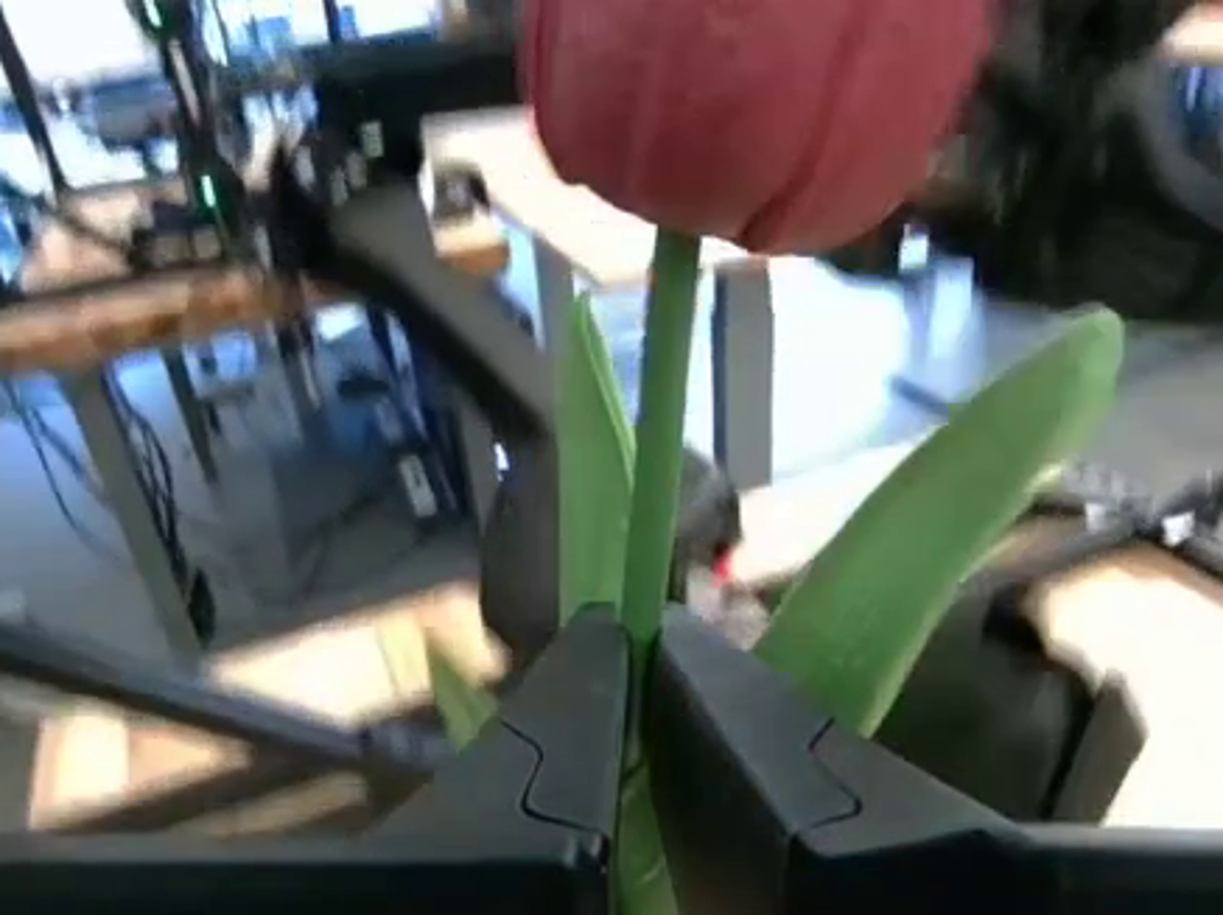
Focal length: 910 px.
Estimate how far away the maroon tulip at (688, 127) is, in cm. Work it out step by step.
Actual size ≈ 4.0 cm
Endpoints: (535, 127), (952, 127)
Size in the image = 952 - 535 = 417 px
Distance from the camera = focal length * actual size / size in the image = 910 * 4.0 / 417 = 8.7 cm
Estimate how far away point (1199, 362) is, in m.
2.539
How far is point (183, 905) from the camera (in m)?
0.034
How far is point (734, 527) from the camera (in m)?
0.494
